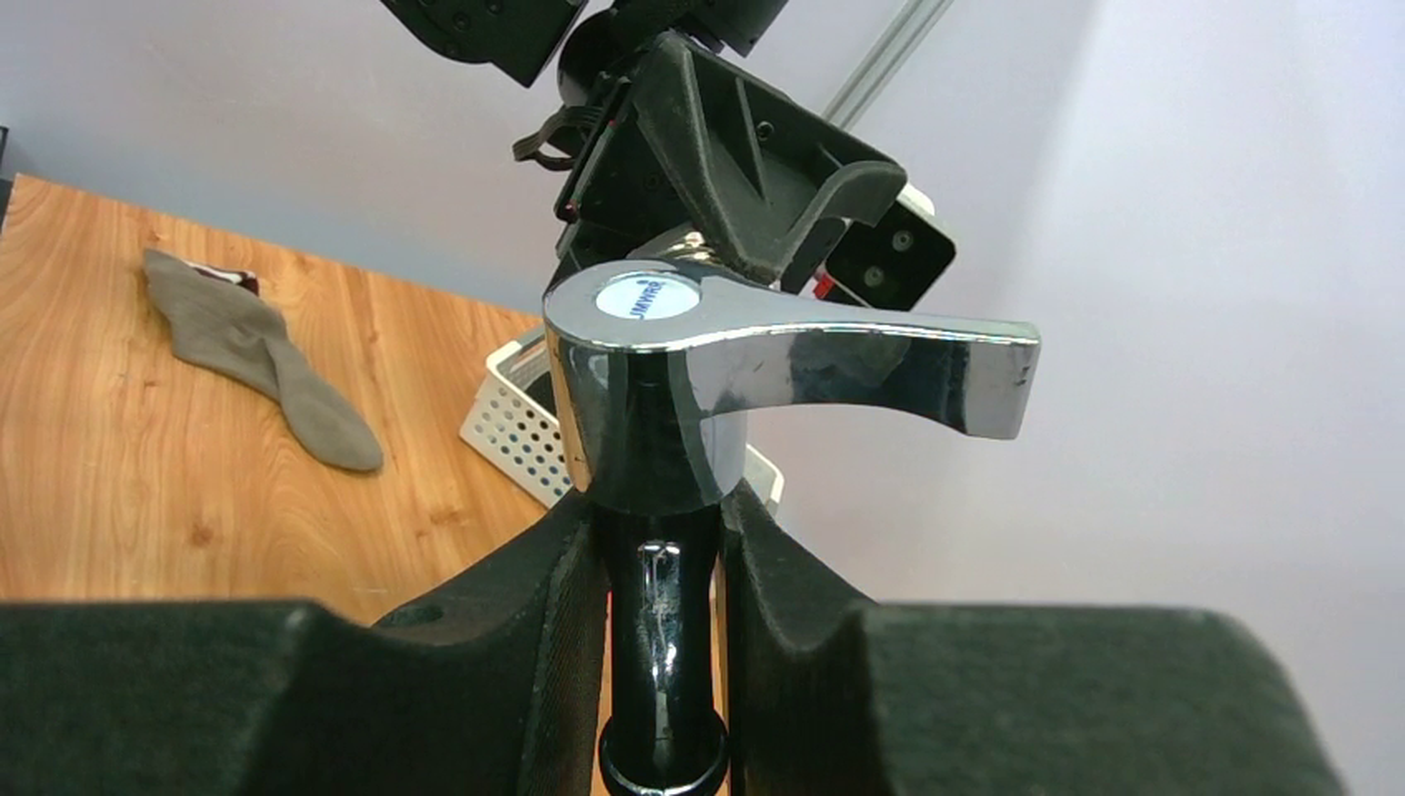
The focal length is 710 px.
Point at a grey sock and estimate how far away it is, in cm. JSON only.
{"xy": [231, 340], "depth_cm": 54.0}
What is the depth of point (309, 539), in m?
0.475
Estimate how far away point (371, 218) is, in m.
0.733
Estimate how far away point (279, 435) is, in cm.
52.1
